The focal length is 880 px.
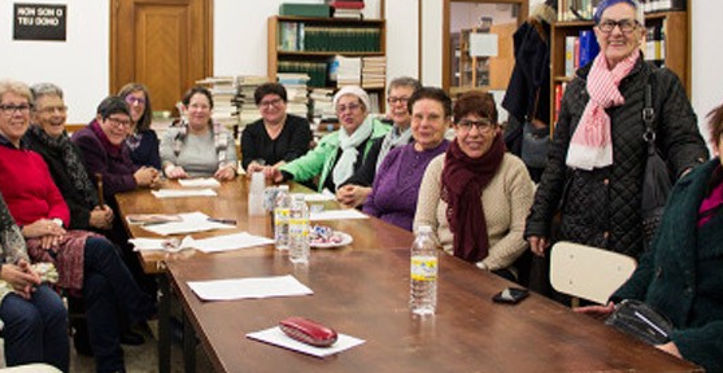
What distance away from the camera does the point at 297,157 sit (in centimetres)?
575

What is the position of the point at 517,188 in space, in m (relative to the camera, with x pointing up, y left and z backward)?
(-0.01, -0.61, -3.47)

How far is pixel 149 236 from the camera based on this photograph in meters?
3.40

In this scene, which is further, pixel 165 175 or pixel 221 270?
pixel 165 175

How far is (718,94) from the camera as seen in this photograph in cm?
472

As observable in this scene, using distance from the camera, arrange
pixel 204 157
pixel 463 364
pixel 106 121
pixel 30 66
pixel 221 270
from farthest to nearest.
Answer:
pixel 30 66 > pixel 204 157 > pixel 106 121 > pixel 221 270 > pixel 463 364

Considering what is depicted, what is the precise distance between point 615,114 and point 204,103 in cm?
302

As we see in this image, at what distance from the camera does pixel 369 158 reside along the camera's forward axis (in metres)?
4.80

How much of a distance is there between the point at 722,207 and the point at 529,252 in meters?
1.34

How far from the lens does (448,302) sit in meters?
2.30

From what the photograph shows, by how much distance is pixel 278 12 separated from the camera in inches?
314

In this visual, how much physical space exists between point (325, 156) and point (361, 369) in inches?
148

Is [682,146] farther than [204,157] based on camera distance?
No

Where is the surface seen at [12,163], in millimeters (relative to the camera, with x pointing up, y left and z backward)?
(102, 1521, -3841)

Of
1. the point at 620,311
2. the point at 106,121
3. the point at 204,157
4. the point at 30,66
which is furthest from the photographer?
the point at 30,66

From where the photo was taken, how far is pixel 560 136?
3388 millimetres

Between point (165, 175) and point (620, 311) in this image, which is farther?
point (165, 175)

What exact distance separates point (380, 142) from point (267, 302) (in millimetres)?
2649

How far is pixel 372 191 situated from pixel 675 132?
1.63 meters

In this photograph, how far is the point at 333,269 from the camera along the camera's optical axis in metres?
2.69

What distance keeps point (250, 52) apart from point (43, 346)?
509 centimetres

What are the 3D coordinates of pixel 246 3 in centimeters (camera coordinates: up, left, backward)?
(165, 104, -794)

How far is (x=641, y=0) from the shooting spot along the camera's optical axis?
5.15 metres
